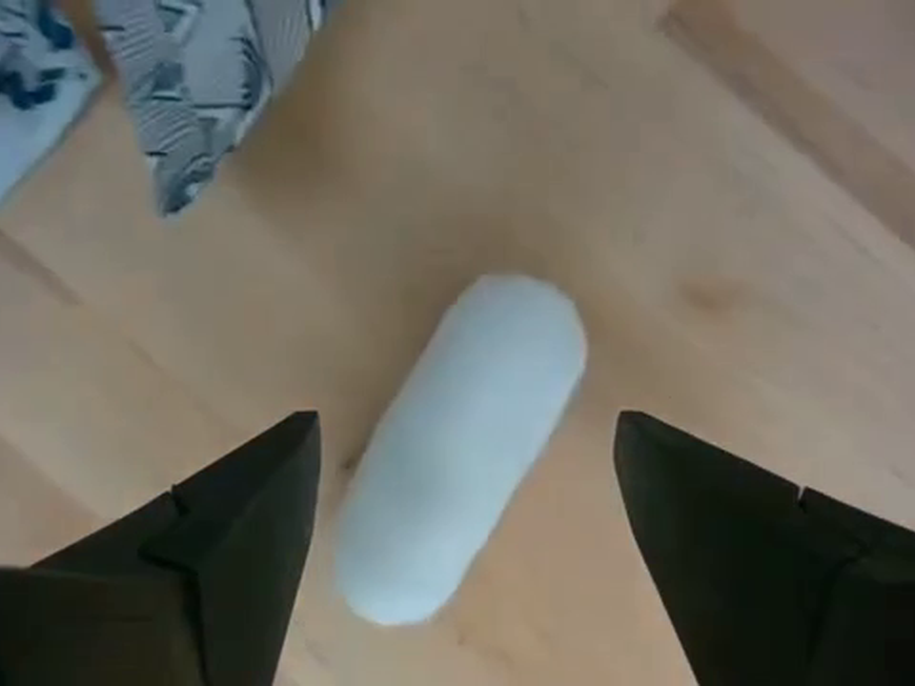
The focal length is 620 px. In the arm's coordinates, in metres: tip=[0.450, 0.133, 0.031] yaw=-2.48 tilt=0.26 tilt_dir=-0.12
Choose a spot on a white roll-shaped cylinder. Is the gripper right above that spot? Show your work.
White roll-shaped cylinder: pixel (454, 448)
Going straight down, the gripper lands at: (494, 414)
Gap right in the picture ≈ -0.008 m
Gap up in the picture ≈ -0.007 m
Picture right, in the arm's axes = (cos(yaw), sin(yaw)) = (cos(-2.48), sin(-2.48)) = (-0.789, -0.614)
Picture up, in the arm's axes = (-sin(yaw), cos(yaw)) = (0.614, -0.789)
Move = gap right * picture right + gap up * picture up = -0.008 * (-0.789, -0.614) + (-0.007) * (0.614, -0.789) = (0.002, 0.010) m
Target = tip + move = (0.450, 0.133) + (0.002, 0.010) = (0.452, 0.143) m
Length of the move = sqrt(0.002^2 + 0.010^2) = 0.010 m
Lined up (within 0.02 m)? 0.010 < 0.02, so yes
